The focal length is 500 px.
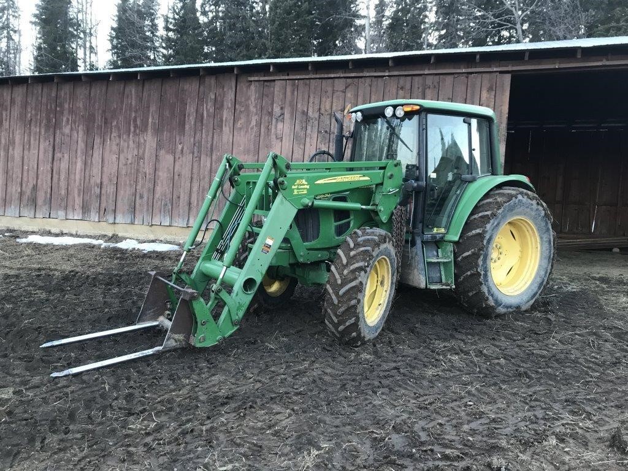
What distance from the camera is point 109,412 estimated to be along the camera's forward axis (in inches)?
123

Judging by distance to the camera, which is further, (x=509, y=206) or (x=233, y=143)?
(x=233, y=143)

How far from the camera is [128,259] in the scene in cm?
866

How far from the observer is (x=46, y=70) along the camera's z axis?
30.6 metres

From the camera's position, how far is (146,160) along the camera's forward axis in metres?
10.7

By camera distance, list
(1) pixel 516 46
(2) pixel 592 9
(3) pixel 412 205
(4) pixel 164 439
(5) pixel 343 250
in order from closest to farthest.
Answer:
(4) pixel 164 439 < (5) pixel 343 250 < (3) pixel 412 205 < (1) pixel 516 46 < (2) pixel 592 9

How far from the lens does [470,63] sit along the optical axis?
8.24 meters

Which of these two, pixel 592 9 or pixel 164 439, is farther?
pixel 592 9

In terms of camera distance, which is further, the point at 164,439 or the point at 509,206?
the point at 509,206

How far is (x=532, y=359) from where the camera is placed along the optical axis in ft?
14.0

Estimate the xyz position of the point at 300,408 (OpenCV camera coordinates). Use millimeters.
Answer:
(-87, 1141, 3291)

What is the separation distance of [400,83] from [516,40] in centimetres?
1887

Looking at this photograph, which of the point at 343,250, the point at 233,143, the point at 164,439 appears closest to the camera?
the point at 164,439

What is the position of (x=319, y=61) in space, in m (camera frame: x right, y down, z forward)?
(0.10, -3.10, 8.84)

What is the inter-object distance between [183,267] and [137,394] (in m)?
4.50

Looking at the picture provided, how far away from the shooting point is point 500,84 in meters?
8.16

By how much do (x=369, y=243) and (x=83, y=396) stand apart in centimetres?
244

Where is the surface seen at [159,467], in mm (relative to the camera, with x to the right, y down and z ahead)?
(-817, 1221, 2627)

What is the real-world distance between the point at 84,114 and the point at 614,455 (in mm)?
11515

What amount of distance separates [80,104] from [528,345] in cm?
1055

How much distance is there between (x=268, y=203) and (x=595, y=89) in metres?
9.06

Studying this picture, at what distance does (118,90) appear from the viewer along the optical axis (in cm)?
1084

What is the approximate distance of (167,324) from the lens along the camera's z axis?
425cm
